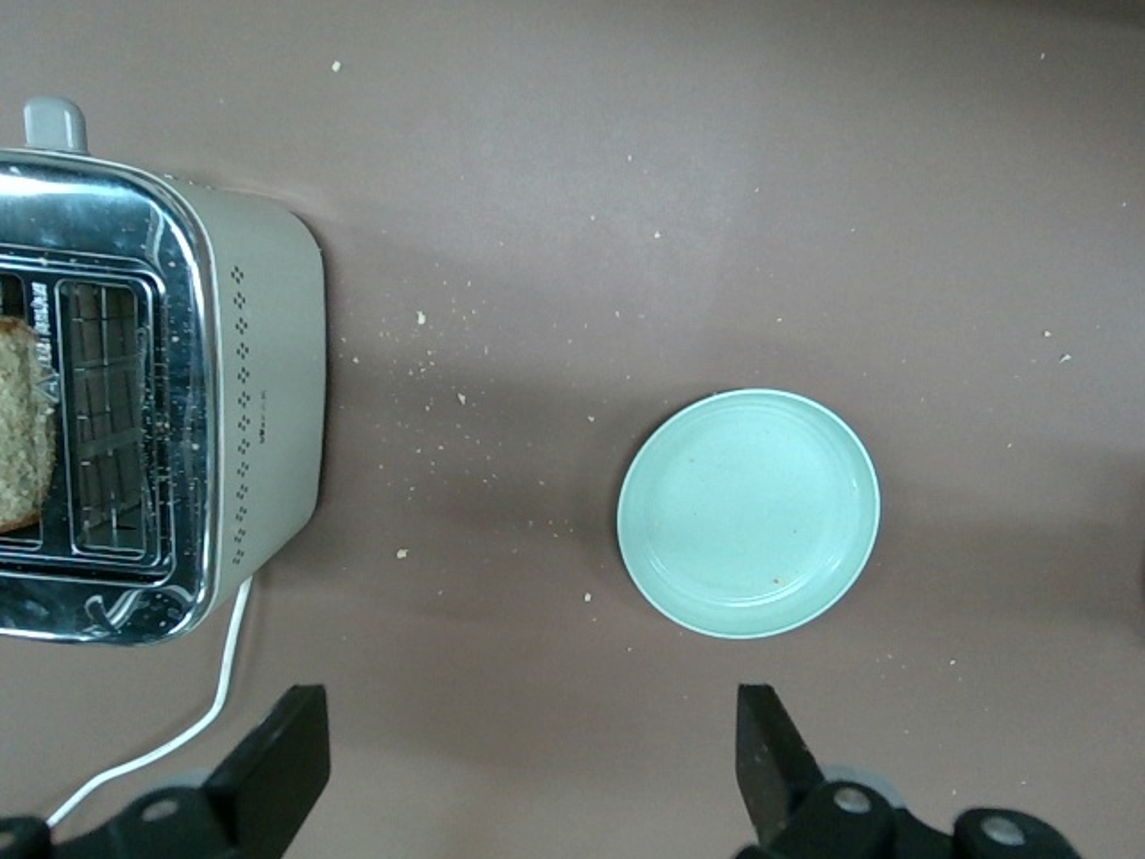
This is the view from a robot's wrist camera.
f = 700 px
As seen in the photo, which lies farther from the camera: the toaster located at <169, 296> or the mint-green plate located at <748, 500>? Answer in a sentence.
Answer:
From the camera's viewpoint, the farther of the toaster located at <169, 296> and the mint-green plate located at <748, 500> is the mint-green plate.
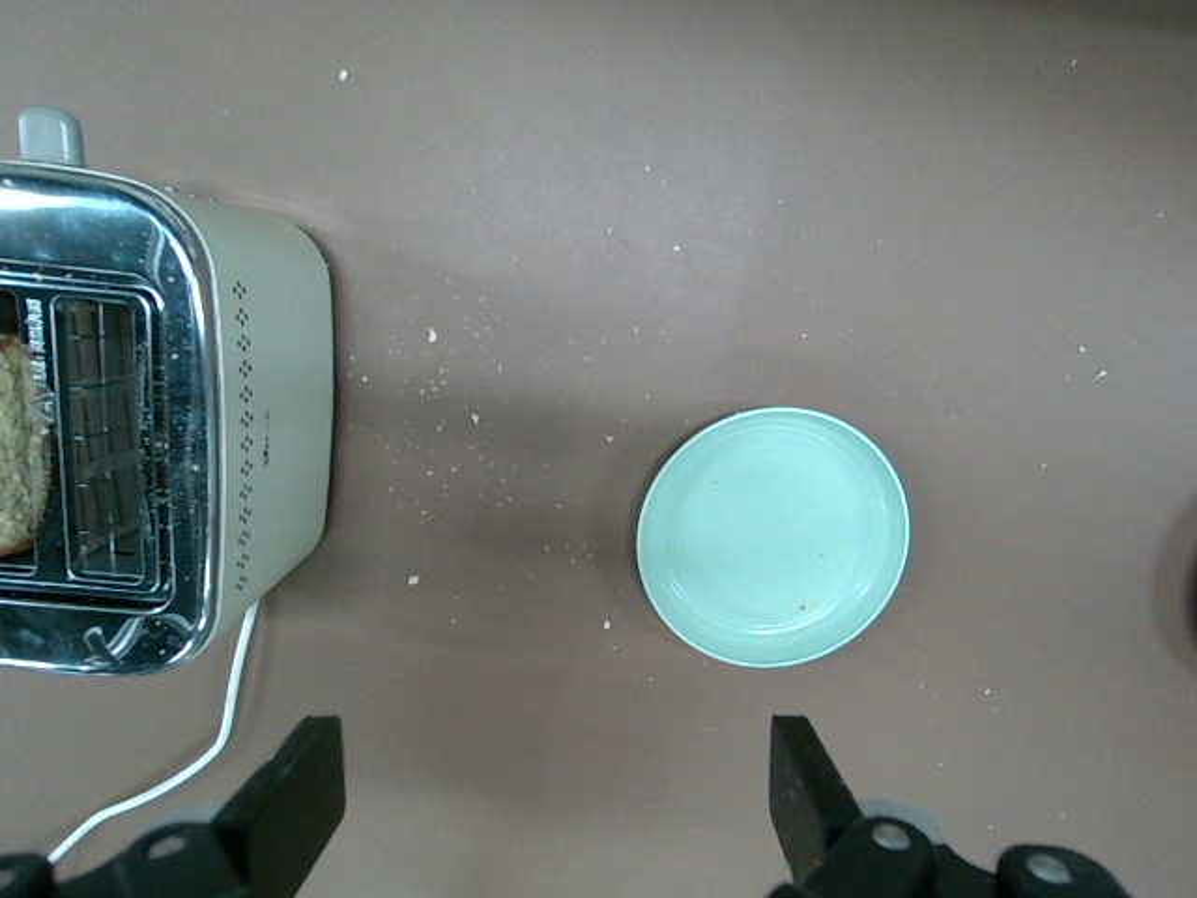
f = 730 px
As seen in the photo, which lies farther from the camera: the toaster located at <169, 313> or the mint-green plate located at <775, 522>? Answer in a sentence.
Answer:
From the camera's viewpoint, the farther of the toaster located at <169, 313> and the mint-green plate located at <775, 522> is the mint-green plate.
